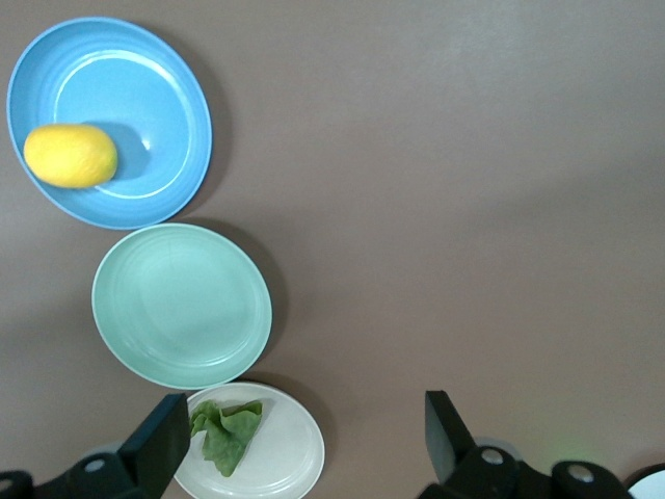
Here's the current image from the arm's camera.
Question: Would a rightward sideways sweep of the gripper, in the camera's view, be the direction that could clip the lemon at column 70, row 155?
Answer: no

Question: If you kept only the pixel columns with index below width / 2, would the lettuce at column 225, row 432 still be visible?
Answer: yes

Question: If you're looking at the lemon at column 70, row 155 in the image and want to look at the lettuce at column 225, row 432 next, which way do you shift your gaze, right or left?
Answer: right

